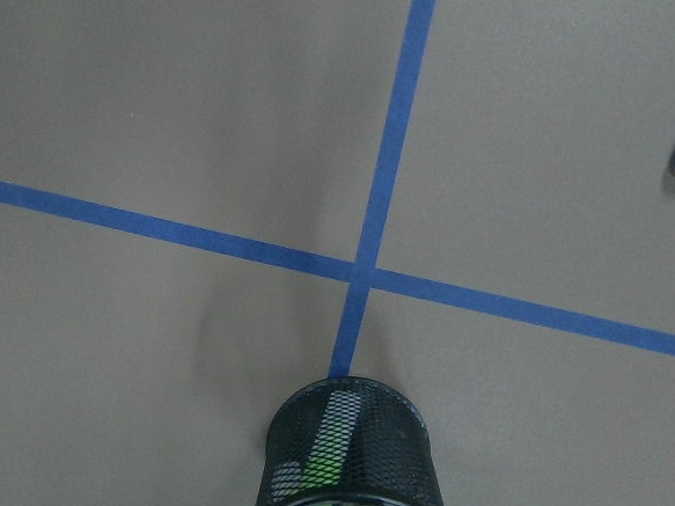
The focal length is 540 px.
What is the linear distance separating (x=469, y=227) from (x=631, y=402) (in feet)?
0.396

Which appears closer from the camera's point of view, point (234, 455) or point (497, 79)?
point (497, 79)

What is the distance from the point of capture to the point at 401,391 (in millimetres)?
268

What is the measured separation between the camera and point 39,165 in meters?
0.249

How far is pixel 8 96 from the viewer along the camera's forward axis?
0.243 metres

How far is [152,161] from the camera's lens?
0.248 metres

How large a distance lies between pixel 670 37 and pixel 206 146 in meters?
0.210

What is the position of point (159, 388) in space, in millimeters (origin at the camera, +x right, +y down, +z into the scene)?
(-90, 68, 269)

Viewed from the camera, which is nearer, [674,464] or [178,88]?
[178,88]

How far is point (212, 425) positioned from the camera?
0.894 feet

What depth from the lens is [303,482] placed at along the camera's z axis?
20.0 cm

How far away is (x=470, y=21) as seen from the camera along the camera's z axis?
234 millimetres

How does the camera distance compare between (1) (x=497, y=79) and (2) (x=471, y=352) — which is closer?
(1) (x=497, y=79)

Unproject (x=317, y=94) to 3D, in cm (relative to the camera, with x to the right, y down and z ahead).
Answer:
(-0.9, -7.1, 24.1)

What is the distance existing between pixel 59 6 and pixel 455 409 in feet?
0.864

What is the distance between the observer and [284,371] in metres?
0.266

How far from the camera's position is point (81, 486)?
28.0cm

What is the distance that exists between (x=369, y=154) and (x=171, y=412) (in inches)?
6.39

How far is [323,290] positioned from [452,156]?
0.282 ft

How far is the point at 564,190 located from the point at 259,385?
17.2 cm

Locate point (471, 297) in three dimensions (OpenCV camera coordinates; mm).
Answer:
(64, 21, 258)
